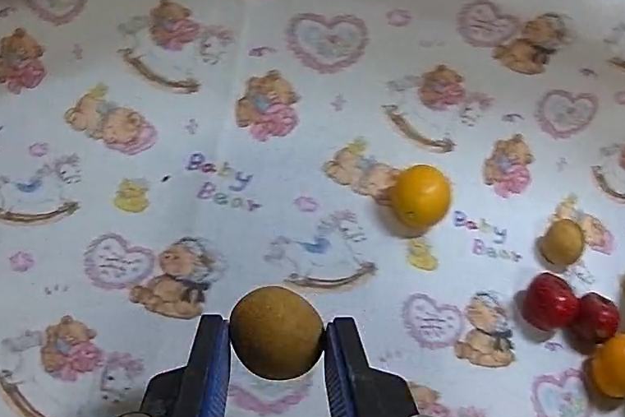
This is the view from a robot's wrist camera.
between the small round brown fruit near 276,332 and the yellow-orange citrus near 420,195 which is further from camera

the yellow-orange citrus

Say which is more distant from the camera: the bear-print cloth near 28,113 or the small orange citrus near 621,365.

the bear-print cloth

